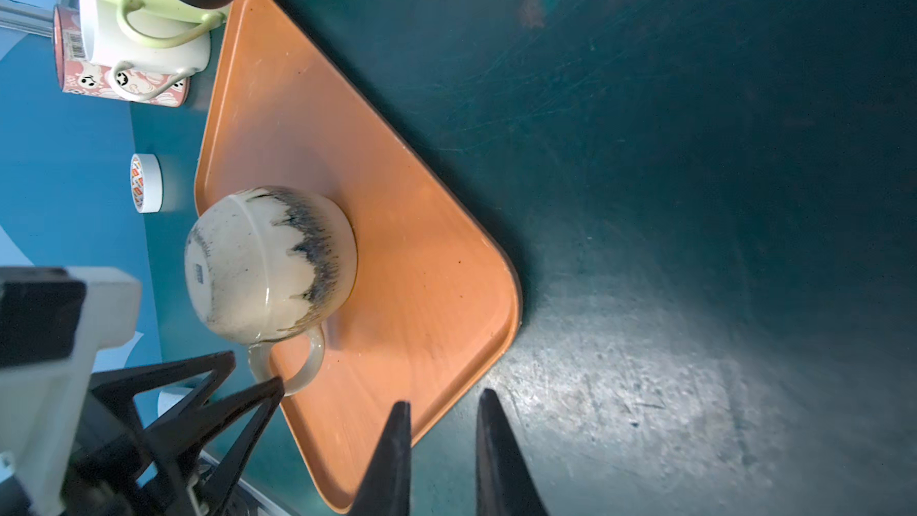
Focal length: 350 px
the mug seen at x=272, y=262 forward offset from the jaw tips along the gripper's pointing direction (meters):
0.109
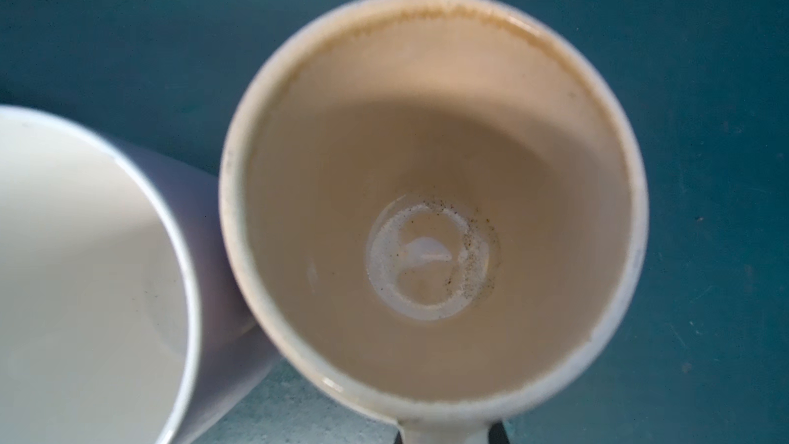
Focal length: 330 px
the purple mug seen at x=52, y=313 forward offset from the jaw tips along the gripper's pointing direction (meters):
0.025
